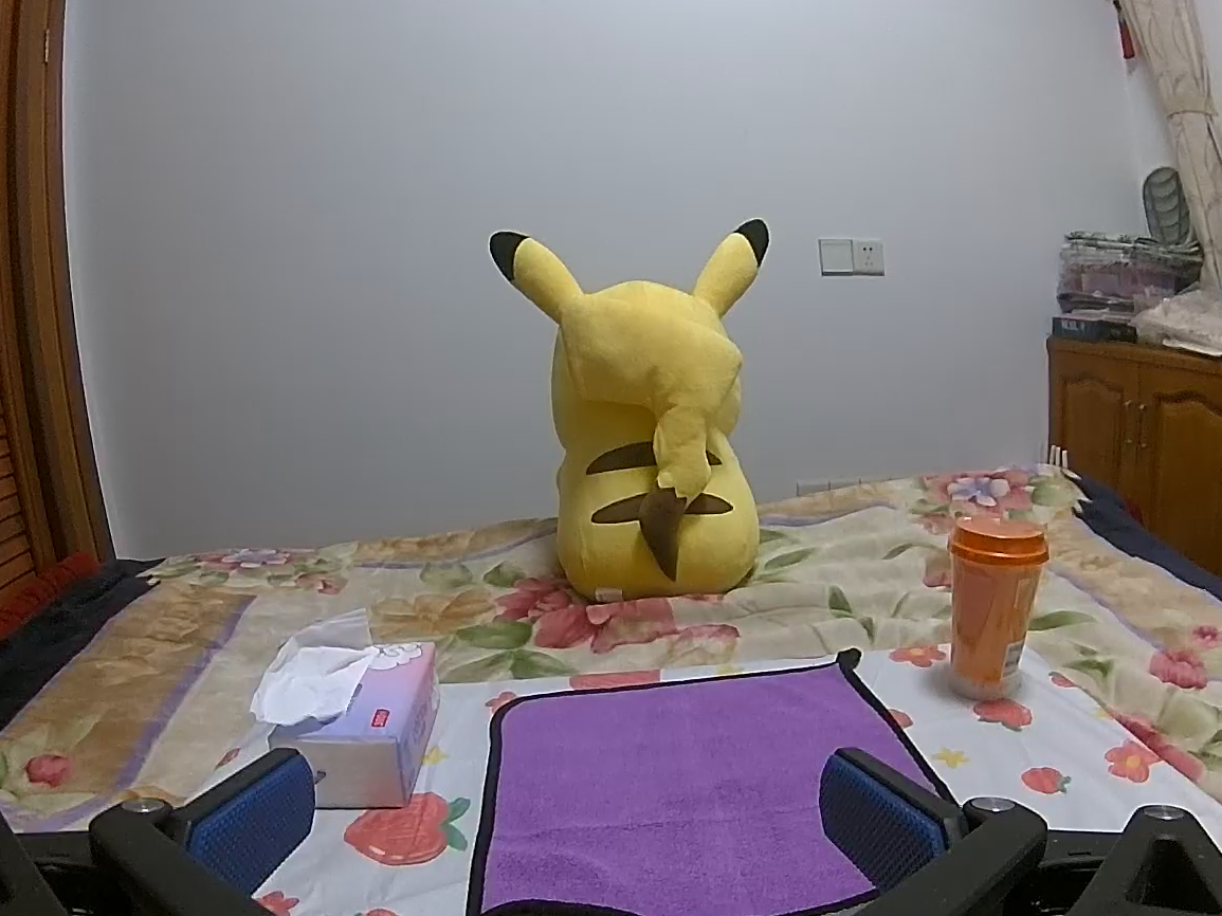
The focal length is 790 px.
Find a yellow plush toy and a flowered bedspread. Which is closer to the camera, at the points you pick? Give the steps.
Yellow plush toy: pixel (656, 502), depth ~ 83.6 cm
Flowered bedspread: pixel (144, 712), depth ~ 65.3 cm
Depths: 65.3 < 83.6
Closer: flowered bedspread
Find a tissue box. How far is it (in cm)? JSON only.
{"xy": [362, 755], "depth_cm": 49.5}
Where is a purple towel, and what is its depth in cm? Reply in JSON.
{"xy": [668, 803], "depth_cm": 48.8}
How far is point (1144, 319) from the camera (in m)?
1.43
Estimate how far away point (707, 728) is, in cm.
57.7
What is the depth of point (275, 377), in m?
1.82
